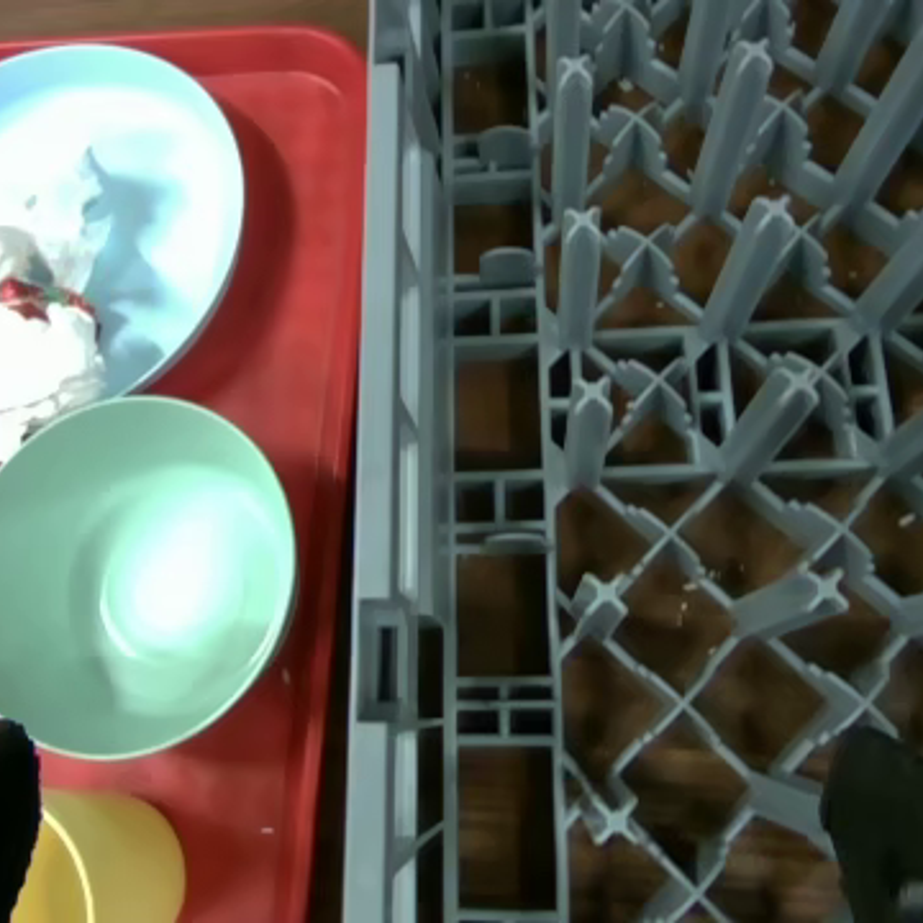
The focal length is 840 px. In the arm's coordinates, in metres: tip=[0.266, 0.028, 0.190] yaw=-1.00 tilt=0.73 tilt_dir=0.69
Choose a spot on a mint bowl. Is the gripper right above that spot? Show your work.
Mint bowl: at (126, 578)
Going straight down, the gripper lands at: (495, 731)
Error right in the picture ≈ -0.140 m
Error up in the picture ≈ 0.054 m
Picture right, in the arm's axes = (cos(yaw), sin(yaw)) = (cos(-1.00), sin(-1.00)) = (0.540, -0.841)
Picture up, in the arm's axes = (-sin(yaw), cos(yaw)) = (0.841, 0.540)
Move = error right × picture right + error up × picture up = -0.140 × (0.540, -0.841) + 0.054 × (0.841, 0.540) = (-0.030, 0.147) m
Goal = tip + move = (0.266, 0.028) + (-0.030, 0.147) = (0.236, 0.175) m
Length of the move = √((-0.030)² + 0.147²) = 0.150 m
Lined up (within 0.02 m)? 0.150 ≥ 0.02, so no
